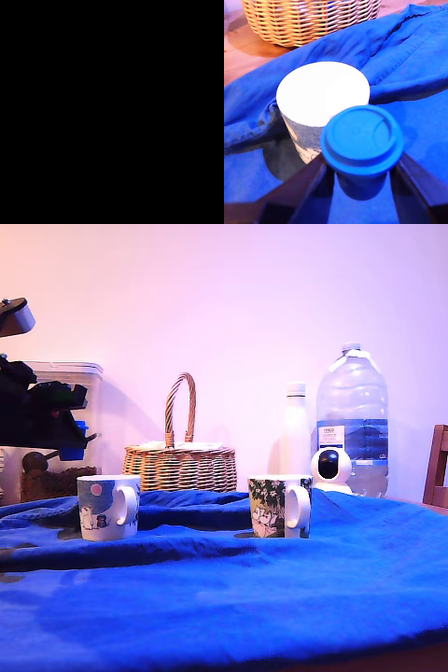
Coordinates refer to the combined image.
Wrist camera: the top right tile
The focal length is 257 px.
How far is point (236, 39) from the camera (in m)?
0.446
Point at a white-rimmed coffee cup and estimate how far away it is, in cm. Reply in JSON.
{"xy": [322, 91], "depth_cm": 23.9}
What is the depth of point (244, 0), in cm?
37.8
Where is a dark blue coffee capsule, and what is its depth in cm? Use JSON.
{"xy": [362, 140], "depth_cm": 10.4}
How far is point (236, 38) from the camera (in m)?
0.449
